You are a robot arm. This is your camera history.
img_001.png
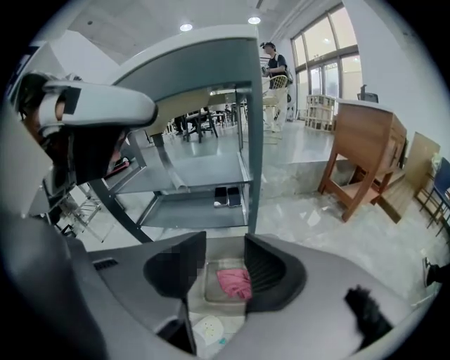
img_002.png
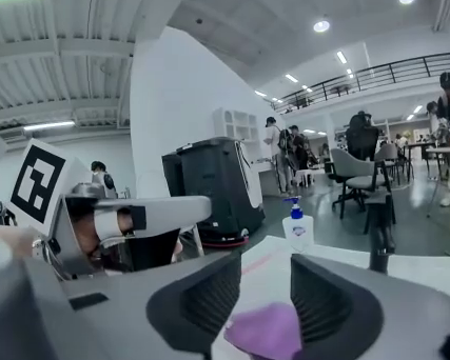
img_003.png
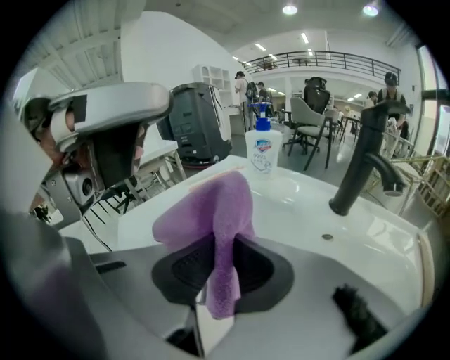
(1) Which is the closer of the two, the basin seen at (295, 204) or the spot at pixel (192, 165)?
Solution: basin seen at (295, 204)
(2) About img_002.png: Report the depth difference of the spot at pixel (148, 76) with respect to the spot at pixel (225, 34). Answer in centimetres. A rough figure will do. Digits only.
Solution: -320
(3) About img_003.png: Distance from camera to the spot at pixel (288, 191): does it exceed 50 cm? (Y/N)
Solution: N
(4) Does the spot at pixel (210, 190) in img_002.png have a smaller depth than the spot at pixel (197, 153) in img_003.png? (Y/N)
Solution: N
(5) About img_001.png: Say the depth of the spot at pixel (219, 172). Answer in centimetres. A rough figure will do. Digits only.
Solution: 39
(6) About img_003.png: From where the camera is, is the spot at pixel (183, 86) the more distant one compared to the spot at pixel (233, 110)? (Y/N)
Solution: N
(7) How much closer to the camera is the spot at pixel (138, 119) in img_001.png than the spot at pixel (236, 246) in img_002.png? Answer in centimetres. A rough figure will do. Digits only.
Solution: 136
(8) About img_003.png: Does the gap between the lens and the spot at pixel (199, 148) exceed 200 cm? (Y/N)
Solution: N
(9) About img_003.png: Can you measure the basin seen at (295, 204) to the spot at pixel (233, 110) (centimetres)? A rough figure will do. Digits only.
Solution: 278
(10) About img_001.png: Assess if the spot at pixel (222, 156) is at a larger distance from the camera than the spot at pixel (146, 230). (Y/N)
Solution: N
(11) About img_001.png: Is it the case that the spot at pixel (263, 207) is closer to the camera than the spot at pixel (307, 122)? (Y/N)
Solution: Y
